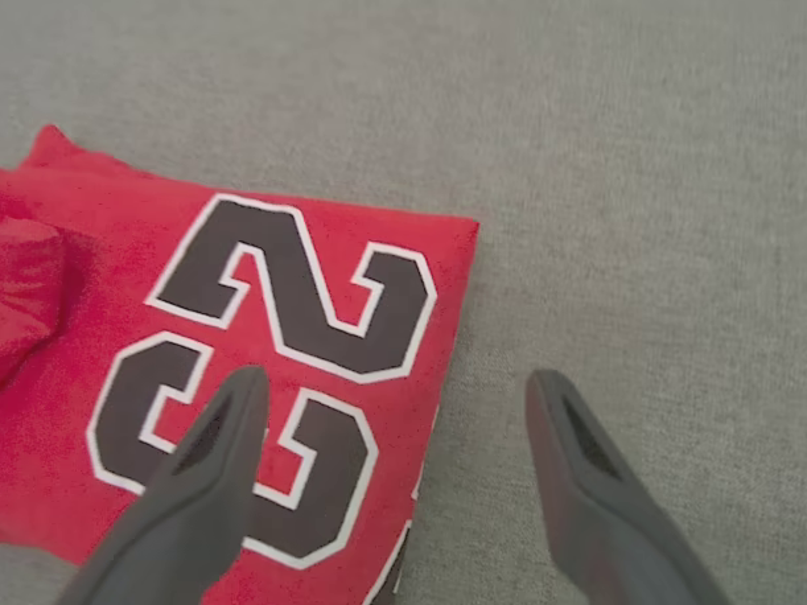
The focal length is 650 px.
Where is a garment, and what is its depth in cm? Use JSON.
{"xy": [91, 279], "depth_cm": 20.0}
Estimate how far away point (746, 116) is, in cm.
25.6
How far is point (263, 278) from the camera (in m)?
0.19
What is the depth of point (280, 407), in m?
0.17
